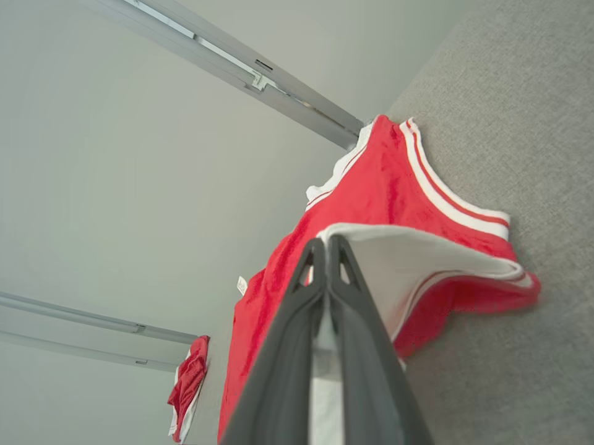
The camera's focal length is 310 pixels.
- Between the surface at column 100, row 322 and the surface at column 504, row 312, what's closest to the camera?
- the surface at column 504, row 312
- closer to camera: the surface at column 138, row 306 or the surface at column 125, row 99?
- the surface at column 125, row 99
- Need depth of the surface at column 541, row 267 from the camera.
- 0.140 m
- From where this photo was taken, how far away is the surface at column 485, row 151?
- 0.195 m
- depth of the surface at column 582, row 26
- 0.164 m
